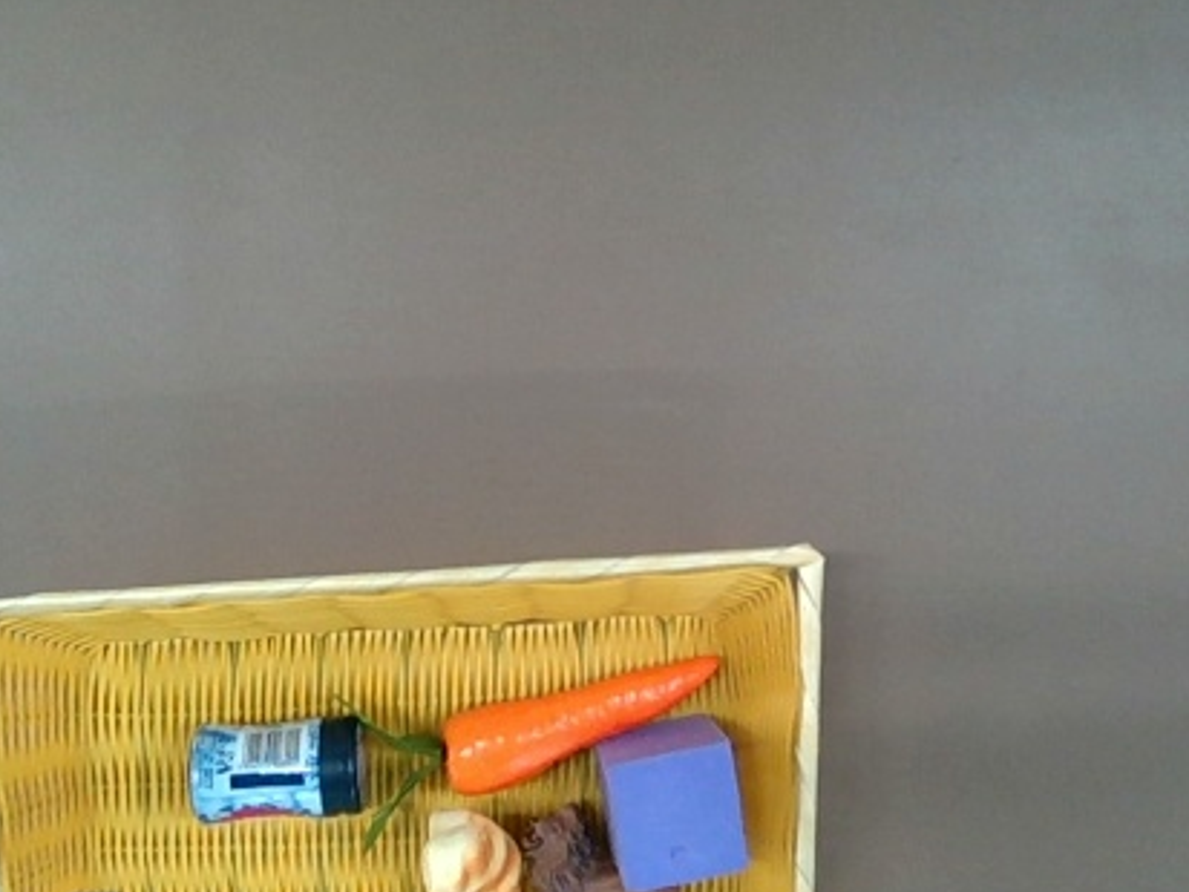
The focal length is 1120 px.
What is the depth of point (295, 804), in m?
0.520
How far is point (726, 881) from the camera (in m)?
0.570
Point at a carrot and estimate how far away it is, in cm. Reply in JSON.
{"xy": [496, 746], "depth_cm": 53.3}
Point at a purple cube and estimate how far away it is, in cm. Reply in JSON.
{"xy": [669, 775], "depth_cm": 51.2}
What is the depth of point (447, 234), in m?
0.535
